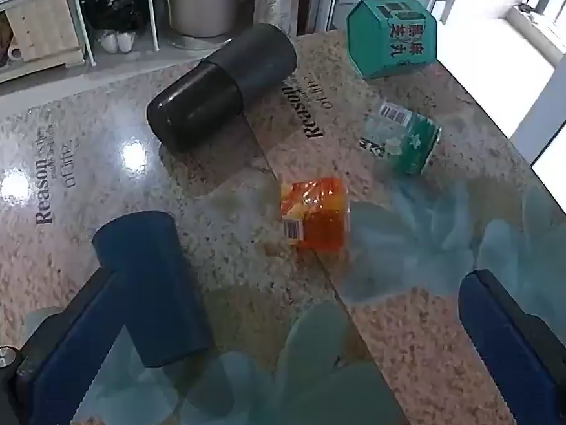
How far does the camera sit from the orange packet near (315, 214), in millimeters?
331 millimeters
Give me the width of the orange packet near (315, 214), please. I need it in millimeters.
57 millimeters
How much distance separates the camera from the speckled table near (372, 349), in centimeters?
32.0 centimeters
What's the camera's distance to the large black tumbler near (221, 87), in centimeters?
40.4 centimeters
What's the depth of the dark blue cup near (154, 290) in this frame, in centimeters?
27.1 centimeters
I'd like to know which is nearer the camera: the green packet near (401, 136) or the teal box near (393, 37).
the green packet
